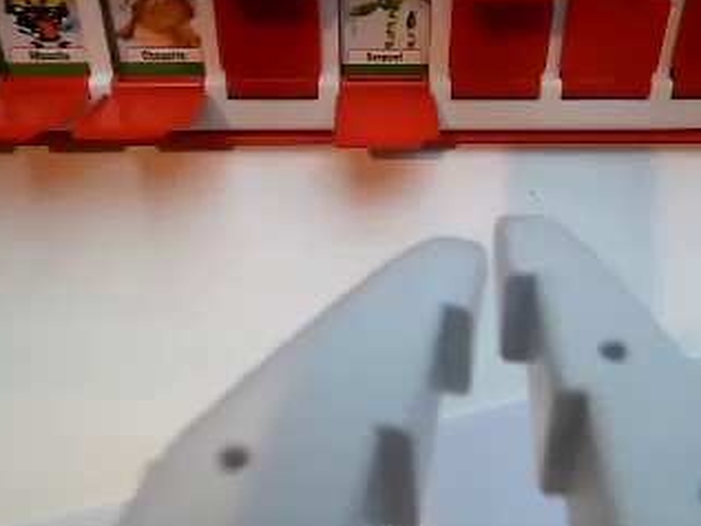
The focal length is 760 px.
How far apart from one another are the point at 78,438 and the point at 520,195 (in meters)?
0.14

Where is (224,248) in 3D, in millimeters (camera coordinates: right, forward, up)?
(-37, 229, 5)

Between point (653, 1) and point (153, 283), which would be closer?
point (653, 1)

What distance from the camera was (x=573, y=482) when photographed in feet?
0.25

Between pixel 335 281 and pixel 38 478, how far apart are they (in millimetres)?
93

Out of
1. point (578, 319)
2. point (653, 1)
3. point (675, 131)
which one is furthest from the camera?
point (675, 131)

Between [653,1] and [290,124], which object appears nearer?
[653,1]

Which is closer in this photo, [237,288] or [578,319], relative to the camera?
[578,319]

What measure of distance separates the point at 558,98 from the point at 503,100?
16mm

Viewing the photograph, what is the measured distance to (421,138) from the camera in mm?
192

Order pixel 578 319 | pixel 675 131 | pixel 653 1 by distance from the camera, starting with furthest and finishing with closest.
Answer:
pixel 675 131, pixel 653 1, pixel 578 319

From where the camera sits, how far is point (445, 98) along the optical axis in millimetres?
214

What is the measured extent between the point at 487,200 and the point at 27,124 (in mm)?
127

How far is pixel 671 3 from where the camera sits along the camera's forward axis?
193 millimetres

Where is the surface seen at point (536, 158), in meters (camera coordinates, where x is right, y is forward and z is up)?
(0.057, 0.229, 0.032)

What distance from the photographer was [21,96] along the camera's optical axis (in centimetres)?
21.2

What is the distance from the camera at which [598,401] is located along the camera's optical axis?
0.235ft

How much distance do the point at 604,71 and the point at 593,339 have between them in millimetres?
148

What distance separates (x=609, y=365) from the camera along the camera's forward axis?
0.08 m

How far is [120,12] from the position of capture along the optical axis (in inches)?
8.21

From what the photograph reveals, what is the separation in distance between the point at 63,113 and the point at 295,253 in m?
0.07

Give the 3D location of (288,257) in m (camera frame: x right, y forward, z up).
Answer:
(-0.018, 0.227, 0.002)

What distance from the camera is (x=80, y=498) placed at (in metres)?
0.22
